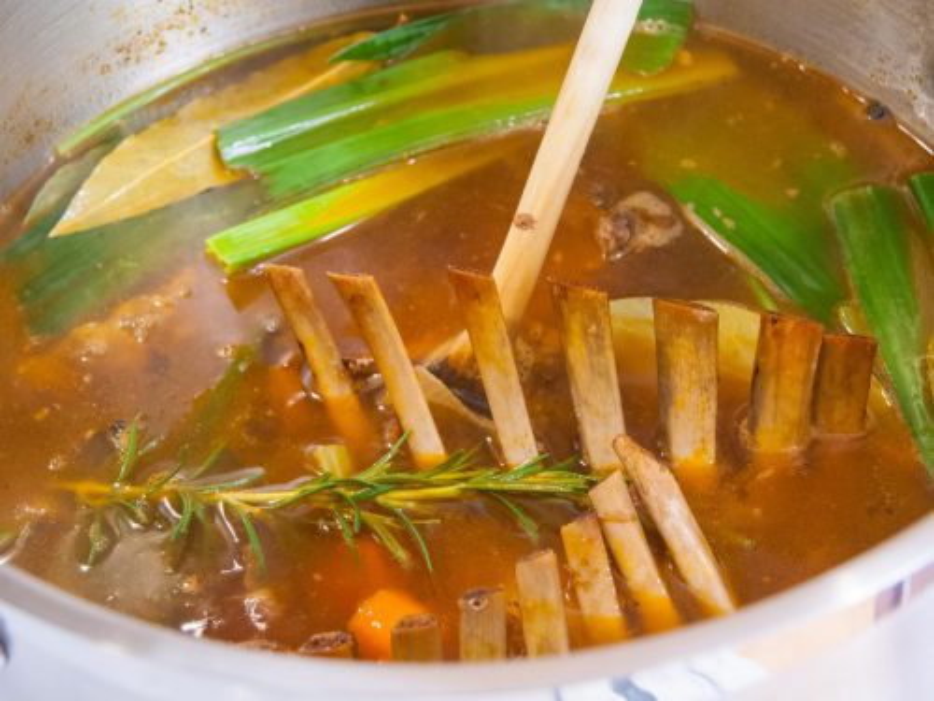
Prompt: Would the bay leaf at (193, 143) be farther from the viewpoint than the rosemary sprig? True or false?
Response: true

Prompt: Distance of pixel (142, 25) relative to pixel (860, 215)?
Response: ~242 millimetres

Prompt: Identify the one closer to the camera: the leek at (410, 176) or the rosemary leaf at (253, 539).
Response: the rosemary leaf

Prompt: Estimate the camera's range to the carrot piece at (382, 621).
Response: ~459 millimetres

Prompt: Straight-line distance, the leek at (410, 176) to the rosemary sprig at (333, 496)?
Response: ~137 millimetres

Prompt: Can you tell if pixel (142, 25) is closer to the camera than pixel (860, 215)? True or false?
Response: false

Prompt: Find the depth of pixel (835, 152).
Response: ~589 millimetres

Prompt: How far is pixel (501, 156) from me, looking through this camera?
Response: ~591 millimetres

